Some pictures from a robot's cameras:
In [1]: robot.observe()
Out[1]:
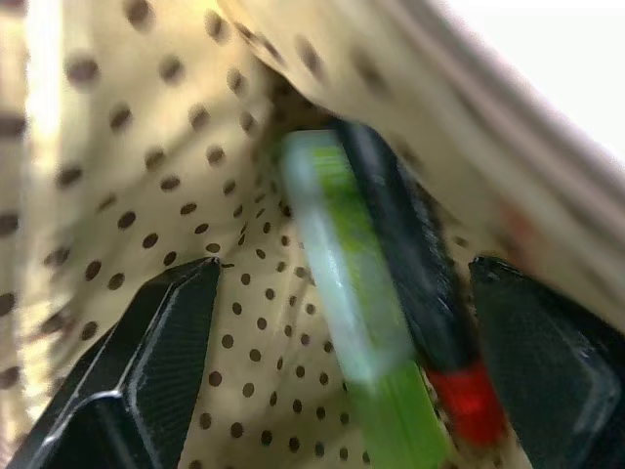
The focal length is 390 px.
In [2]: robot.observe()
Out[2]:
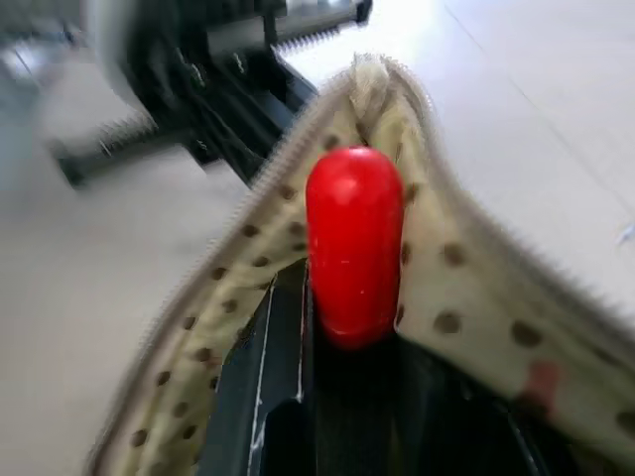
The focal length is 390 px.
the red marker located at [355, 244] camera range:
6.4 centimeters.
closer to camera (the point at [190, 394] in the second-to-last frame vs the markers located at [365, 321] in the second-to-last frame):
The point at [190, 394] in the second-to-last frame.
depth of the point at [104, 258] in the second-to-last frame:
8.1 centimeters.
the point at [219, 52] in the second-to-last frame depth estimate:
8.5 centimeters.
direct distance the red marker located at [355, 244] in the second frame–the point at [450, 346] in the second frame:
2.2 centimeters.
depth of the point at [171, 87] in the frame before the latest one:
7.8 centimeters.
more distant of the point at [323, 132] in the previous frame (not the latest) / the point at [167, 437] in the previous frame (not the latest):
The point at [323, 132] in the previous frame (not the latest).
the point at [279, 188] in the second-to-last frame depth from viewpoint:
12.8 centimeters.
